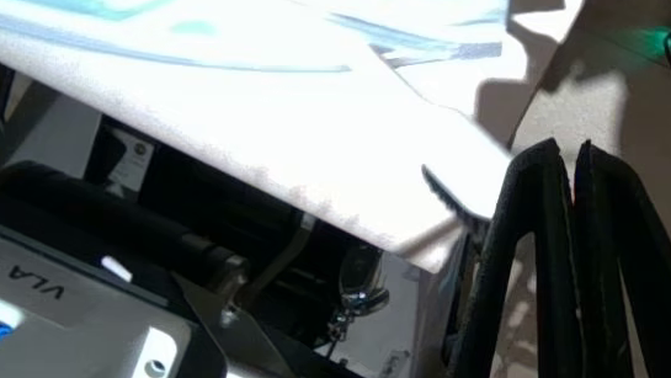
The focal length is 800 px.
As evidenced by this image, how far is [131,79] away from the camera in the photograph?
32.2 cm

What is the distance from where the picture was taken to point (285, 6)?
0.965 ft

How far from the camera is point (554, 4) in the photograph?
0.269 meters

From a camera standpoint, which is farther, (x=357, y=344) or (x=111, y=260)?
(x=357, y=344)

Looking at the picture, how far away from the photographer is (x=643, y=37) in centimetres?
99.5

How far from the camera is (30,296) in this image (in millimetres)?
463

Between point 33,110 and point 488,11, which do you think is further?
point 33,110

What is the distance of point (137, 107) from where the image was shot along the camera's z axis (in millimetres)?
328

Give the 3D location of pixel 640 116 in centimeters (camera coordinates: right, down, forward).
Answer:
(41.4, -10.1, 103.2)

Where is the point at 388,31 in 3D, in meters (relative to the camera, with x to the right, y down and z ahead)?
(0.020, -0.056, 0.287)

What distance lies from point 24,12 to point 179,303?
226 mm

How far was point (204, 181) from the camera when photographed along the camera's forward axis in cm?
96.7

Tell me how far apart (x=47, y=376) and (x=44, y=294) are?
70mm

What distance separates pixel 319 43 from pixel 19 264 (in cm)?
27.0

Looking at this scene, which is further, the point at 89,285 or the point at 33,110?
the point at 33,110

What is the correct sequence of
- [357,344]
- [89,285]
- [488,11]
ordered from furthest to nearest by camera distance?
[357,344], [89,285], [488,11]

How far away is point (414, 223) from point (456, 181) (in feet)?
0.080

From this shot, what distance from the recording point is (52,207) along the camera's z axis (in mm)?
572

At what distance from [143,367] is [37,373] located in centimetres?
8.1

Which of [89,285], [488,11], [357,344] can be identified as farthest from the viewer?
[357,344]

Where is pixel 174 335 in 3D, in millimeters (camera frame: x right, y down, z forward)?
(-88, 83, 478)

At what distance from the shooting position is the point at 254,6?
297 mm

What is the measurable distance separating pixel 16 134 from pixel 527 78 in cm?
81.6
